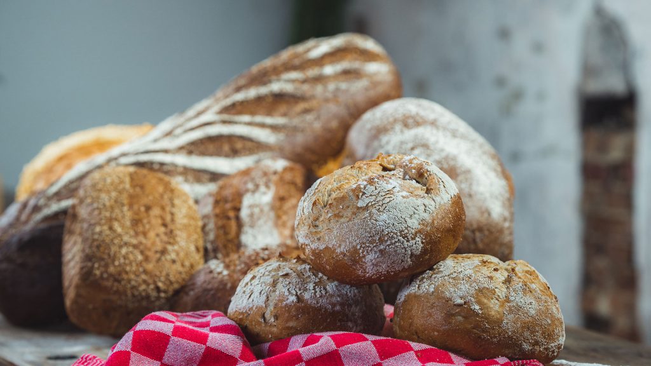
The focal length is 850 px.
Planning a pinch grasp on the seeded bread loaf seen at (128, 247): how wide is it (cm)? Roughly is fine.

12

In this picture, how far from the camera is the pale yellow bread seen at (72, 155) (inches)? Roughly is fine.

34

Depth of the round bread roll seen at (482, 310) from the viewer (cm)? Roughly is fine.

47

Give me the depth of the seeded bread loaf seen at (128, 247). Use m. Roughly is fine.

0.60

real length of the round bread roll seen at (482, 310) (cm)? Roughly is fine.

9

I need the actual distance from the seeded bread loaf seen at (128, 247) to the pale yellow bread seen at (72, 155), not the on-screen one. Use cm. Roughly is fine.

29

